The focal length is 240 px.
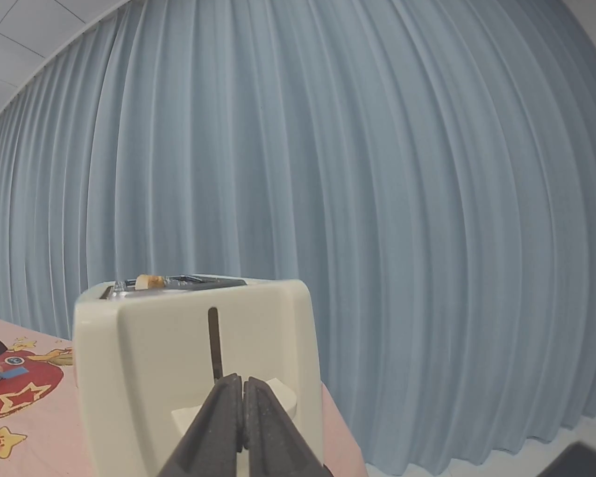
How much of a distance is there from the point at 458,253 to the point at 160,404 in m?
0.940

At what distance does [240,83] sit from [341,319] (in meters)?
0.983

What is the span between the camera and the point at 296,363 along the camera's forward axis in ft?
0.370

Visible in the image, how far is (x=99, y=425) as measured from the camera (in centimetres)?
5.5

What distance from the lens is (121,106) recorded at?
0.914 metres

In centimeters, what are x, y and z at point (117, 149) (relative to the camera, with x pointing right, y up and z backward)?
(-86.0, 46.4, -94.7)

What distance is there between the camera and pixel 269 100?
0.882 m

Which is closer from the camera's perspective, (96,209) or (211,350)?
(211,350)

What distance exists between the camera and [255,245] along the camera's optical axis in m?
0.868

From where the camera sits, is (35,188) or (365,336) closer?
(365,336)

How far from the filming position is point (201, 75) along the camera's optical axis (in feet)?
2.929

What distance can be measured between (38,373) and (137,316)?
0.423m

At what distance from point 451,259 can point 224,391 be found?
0.908 meters

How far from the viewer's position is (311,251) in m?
0.860

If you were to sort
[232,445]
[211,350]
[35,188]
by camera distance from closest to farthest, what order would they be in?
1. [232,445]
2. [211,350]
3. [35,188]

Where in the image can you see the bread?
[149,281]

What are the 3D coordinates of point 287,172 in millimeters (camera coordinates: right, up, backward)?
(-32, 236, -857)

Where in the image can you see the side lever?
(278,394)

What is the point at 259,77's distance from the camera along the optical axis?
2.924 feet
